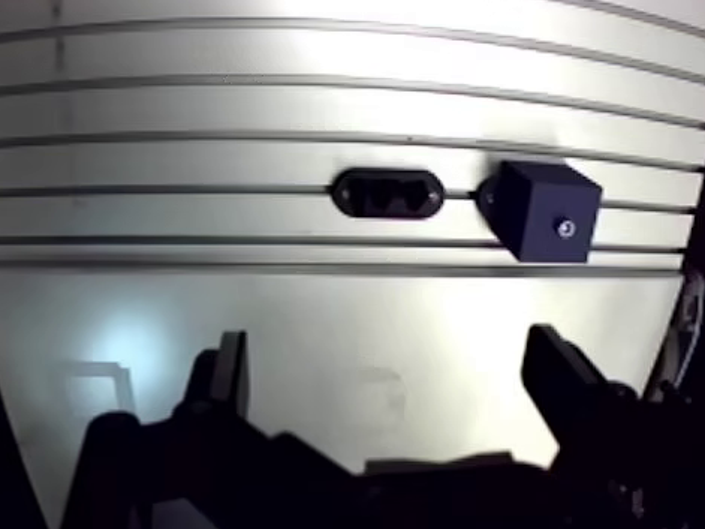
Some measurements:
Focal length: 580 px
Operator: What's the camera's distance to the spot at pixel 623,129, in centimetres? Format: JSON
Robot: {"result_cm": 53.4}
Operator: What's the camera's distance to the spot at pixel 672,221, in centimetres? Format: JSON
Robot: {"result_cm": 58.9}
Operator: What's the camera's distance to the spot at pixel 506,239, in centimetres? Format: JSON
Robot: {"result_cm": 52.1}
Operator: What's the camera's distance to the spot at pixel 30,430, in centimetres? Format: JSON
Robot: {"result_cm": 57.7}
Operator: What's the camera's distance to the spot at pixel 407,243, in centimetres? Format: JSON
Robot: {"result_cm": 55.7}
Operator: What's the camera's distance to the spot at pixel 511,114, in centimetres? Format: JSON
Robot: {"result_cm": 51.4}
